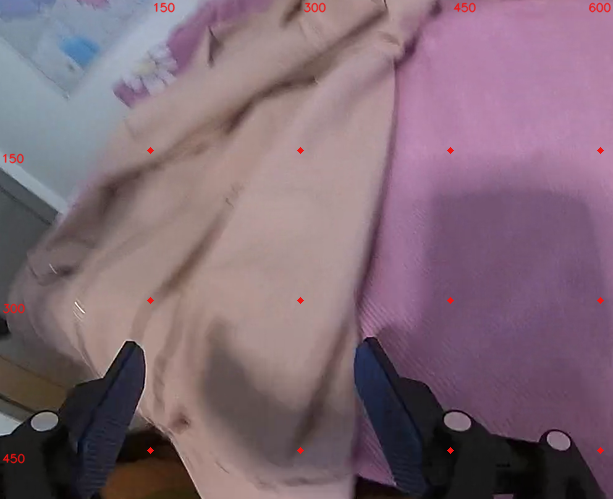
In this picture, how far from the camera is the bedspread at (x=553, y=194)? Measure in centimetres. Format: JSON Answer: {"result_cm": 12.3}
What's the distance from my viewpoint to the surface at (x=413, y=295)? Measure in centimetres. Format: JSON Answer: {"result_cm": 14.1}
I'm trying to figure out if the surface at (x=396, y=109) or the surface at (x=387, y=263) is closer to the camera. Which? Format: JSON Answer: {"result": "surface at (x=387, y=263)"}
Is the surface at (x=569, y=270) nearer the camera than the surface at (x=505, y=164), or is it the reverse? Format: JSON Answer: {"result": "surface at (x=569, y=270)"}
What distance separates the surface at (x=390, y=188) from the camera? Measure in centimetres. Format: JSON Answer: {"result_cm": 17.4}
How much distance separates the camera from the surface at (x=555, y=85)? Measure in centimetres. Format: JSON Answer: {"result_cm": 14.7}
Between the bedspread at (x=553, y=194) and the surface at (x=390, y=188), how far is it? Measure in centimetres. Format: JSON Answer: {"result_cm": 7.6}
